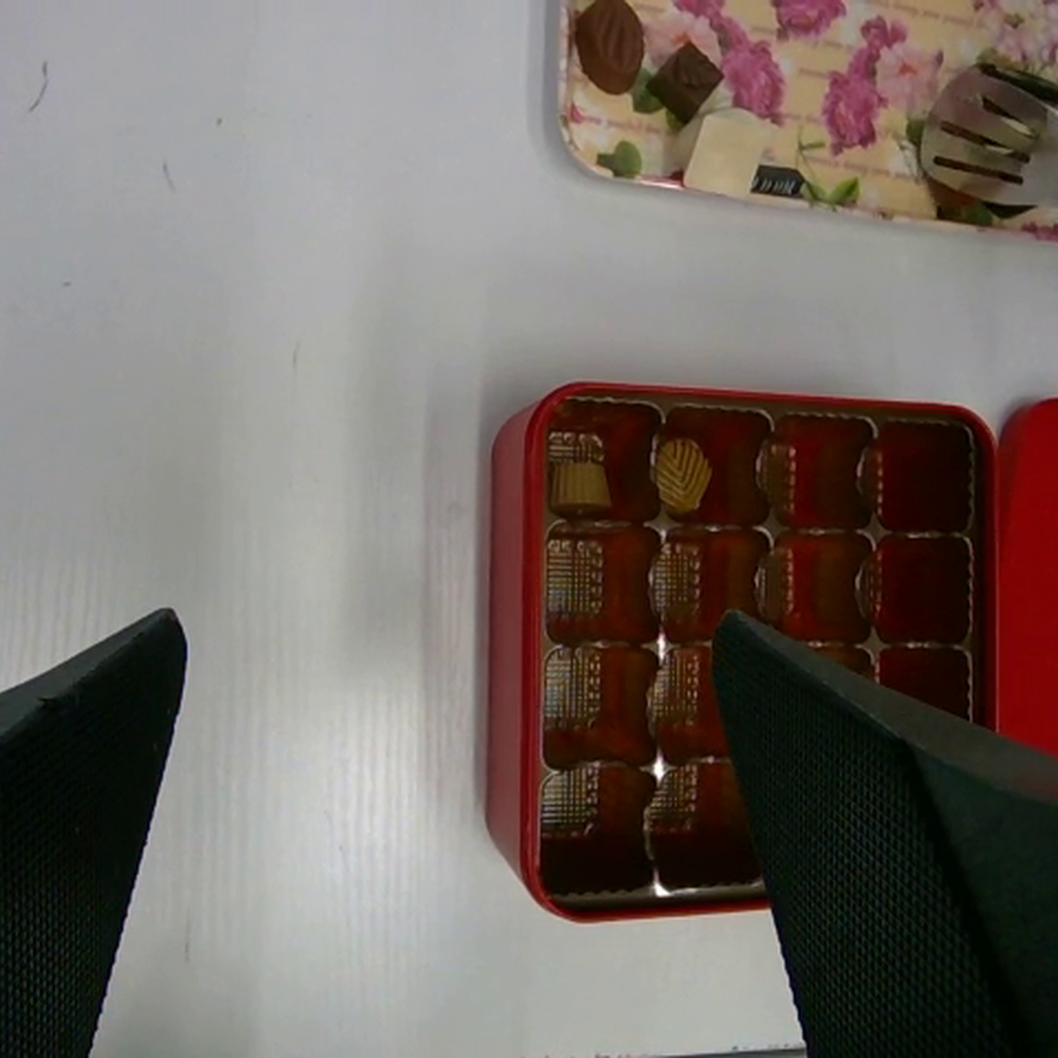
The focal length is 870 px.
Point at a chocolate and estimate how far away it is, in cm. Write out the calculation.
Position in the image: (609, 38)
Endpoints: (576, 47), (642, 47)
Size in pixels = 642 - 576 = 66 px
True size ≈ 2.6 cm
Depth = focal length * true size / size in pixels = 870 * 2.6 / 66 = 34.3 cm
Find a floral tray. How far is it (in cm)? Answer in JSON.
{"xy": [849, 76], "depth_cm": 37.4}
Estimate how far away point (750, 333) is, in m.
0.365
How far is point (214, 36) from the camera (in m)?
0.322
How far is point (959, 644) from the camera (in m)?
0.327
